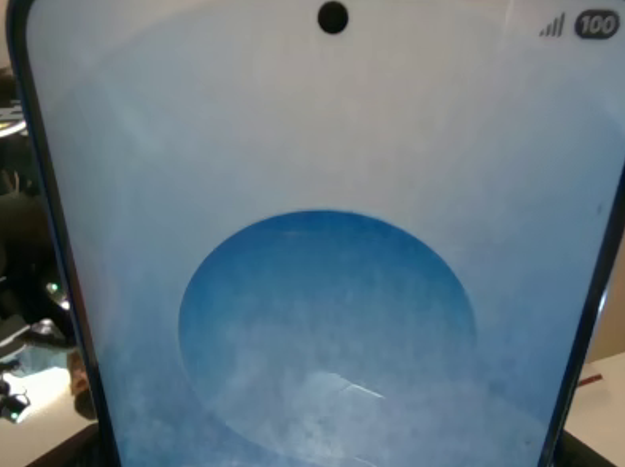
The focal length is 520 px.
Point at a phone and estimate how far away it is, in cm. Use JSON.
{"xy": [344, 156], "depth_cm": 6.4}
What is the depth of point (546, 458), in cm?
8.4
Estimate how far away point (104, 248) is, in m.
0.071
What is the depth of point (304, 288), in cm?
7.2
